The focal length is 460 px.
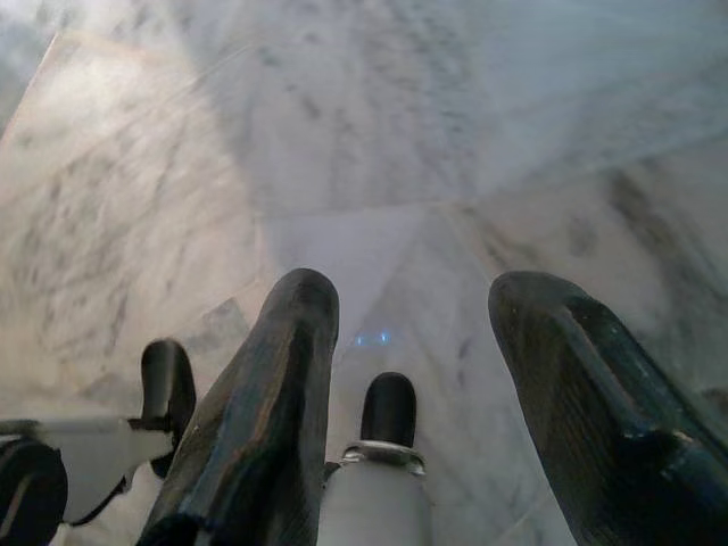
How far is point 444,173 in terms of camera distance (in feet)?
2.157

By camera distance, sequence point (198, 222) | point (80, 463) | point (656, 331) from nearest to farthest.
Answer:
point (80, 463) → point (656, 331) → point (198, 222)

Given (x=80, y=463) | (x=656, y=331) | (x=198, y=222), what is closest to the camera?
(x=80, y=463)

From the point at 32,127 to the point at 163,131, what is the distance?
223mm

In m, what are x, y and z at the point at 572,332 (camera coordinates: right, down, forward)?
(0.031, 0.010, 0.068)

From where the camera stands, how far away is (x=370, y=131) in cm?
67.5

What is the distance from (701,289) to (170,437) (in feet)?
2.409

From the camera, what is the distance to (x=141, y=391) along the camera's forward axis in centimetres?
67.7

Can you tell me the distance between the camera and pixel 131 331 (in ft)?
2.253

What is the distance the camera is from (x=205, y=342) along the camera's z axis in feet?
2.205

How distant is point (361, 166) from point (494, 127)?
7.83 inches

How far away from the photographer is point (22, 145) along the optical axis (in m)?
0.732

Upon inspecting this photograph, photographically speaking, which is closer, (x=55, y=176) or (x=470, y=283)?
(x=470, y=283)

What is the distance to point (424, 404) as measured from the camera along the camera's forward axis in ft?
2.082

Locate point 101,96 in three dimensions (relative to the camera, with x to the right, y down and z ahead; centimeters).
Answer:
(-41.9, -27.5, 72.6)

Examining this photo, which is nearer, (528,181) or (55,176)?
(528,181)

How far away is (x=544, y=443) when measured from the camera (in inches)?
3.14

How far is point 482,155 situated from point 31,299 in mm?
721

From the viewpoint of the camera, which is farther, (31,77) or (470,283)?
(31,77)

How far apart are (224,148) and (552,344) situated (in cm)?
69.8

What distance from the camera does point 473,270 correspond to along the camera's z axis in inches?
25.25

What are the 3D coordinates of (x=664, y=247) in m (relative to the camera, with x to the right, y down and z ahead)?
(0.410, -0.029, 0.620)

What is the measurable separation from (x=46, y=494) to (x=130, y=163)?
0.517 m
